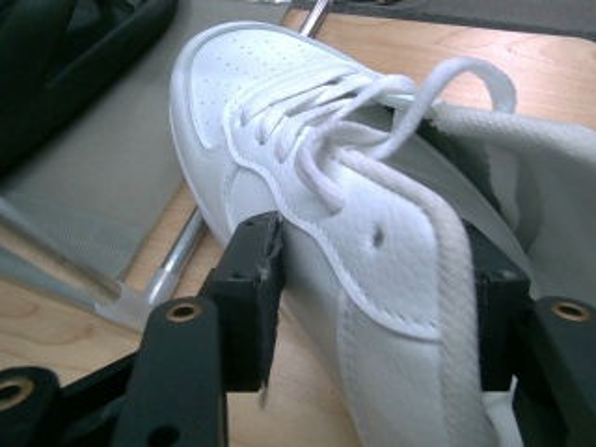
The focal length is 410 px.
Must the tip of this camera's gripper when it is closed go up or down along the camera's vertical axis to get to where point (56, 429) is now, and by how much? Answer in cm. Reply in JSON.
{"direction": "down", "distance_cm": 2.2}

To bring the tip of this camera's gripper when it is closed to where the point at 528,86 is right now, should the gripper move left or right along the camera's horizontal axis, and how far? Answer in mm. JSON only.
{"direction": "right", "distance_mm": 117}

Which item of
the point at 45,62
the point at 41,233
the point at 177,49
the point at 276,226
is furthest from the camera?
the point at 177,49

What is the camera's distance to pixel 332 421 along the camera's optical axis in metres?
0.154

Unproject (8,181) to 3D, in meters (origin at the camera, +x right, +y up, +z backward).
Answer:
(-0.166, 0.024, -0.240)

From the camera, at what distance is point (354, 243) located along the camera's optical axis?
0.077 metres

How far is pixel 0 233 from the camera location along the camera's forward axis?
10.8 centimetres

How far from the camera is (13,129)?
22.8 cm

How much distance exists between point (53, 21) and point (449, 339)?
27.2 centimetres

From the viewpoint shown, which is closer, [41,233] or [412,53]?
[41,233]

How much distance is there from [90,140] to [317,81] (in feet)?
0.573

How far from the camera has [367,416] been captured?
7.6cm

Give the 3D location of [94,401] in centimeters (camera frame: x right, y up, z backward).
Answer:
(-3.2, -2.8, -6.5)

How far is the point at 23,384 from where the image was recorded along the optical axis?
2.26 inches

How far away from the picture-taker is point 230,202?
0.421 feet

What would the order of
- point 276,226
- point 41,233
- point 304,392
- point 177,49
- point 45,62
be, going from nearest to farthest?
point 276,226
point 41,233
point 304,392
point 45,62
point 177,49

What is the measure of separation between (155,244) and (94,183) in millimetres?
60

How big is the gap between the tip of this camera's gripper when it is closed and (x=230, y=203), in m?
0.042

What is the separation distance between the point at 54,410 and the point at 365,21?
0.286m

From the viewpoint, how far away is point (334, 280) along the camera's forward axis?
8.0 cm

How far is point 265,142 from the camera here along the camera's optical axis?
0.110 metres

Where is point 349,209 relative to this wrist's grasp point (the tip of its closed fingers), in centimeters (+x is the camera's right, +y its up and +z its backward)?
(-0.5, 0.9, 3.2)

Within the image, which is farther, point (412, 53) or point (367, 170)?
point (412, 53)

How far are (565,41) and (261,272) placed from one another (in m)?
0.262

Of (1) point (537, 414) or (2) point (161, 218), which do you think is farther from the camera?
(2) point (161, 218)

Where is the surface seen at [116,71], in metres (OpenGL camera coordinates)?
(-0.117, 0.098, -0.267)
